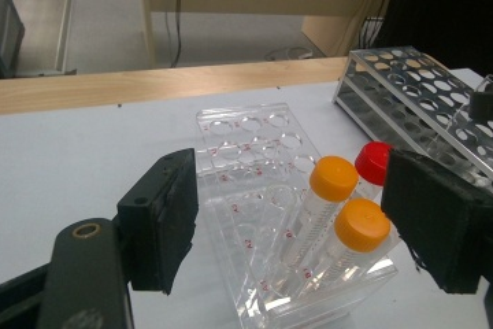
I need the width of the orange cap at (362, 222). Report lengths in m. 0.019 m
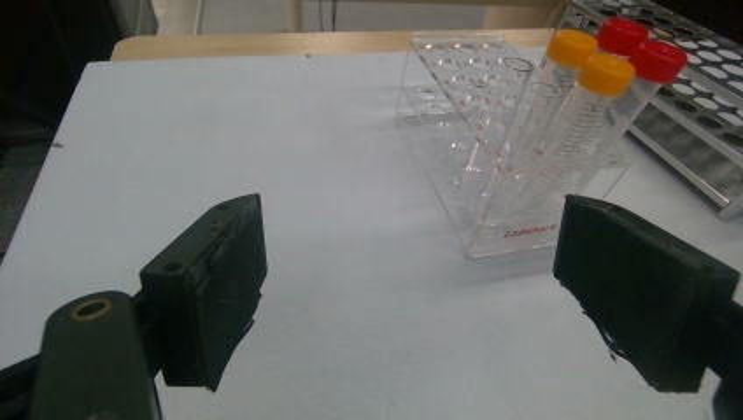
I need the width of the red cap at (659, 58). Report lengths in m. 0.020 m
